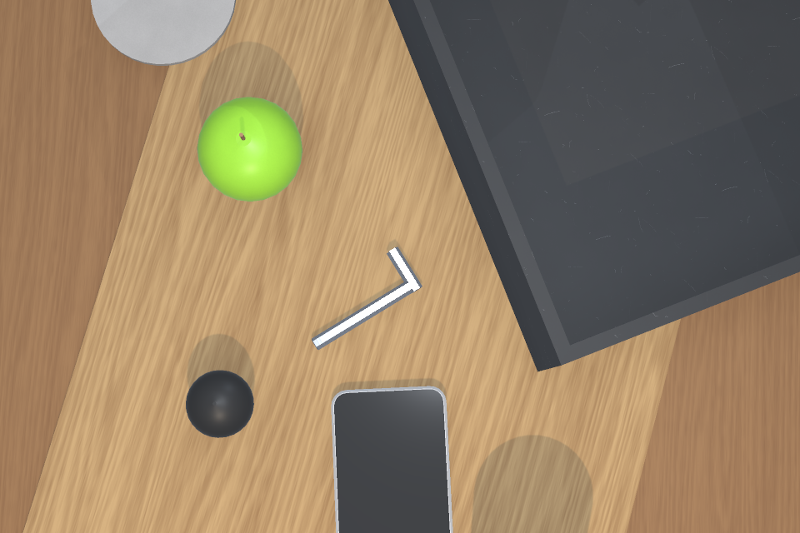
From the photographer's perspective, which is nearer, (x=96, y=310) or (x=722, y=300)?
(x=722, y=300)

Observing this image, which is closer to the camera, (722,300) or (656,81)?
(722,300)

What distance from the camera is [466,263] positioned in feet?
2.551

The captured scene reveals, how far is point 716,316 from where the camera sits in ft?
2.542

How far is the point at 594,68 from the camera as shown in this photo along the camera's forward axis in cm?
79.0

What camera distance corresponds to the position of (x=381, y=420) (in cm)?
75.8

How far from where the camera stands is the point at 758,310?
2.543 feet

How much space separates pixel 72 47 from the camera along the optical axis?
800mm

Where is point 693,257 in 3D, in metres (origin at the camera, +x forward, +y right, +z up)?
(0.774, 0.193, 0.006)

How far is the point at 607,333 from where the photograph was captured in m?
0.652

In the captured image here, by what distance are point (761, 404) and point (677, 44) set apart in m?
0.245

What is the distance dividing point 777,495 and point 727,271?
0.149 m

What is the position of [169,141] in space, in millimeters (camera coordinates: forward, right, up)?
(789, -155, 84)

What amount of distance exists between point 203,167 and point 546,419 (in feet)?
0.896

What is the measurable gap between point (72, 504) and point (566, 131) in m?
0.405

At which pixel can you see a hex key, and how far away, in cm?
[375,305], 76.7 cm

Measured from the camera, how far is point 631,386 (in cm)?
76.7
